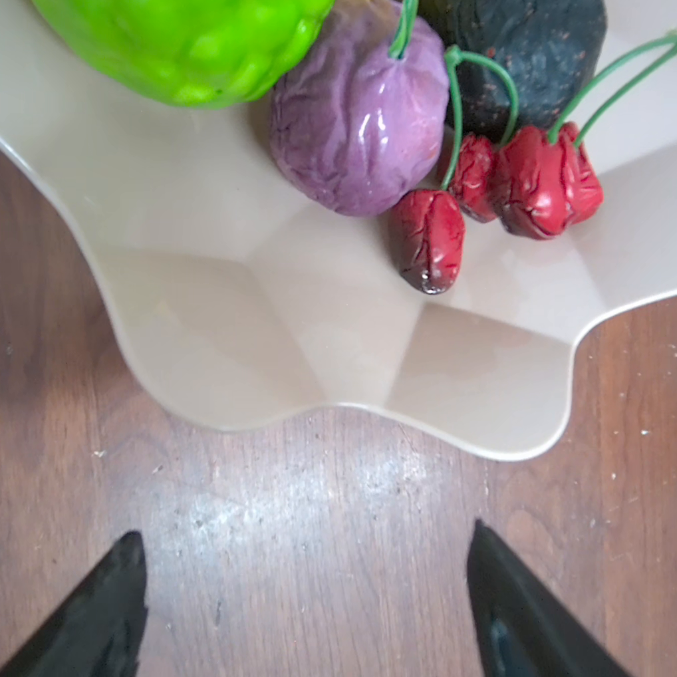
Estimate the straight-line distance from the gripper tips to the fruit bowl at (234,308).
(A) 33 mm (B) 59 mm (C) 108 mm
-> (B) 59 mm
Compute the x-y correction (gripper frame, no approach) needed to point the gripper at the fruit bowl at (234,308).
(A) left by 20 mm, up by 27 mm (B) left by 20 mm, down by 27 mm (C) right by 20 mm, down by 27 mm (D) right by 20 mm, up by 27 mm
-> (A) left by 20 mm, up by 27 mm
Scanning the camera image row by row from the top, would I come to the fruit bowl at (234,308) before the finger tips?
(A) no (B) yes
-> (B) yes
